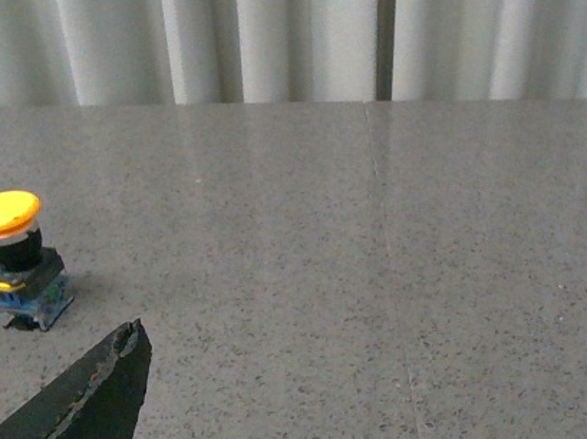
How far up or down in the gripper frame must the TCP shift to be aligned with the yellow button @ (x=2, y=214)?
85 mm down
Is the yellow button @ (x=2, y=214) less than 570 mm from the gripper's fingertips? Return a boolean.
true
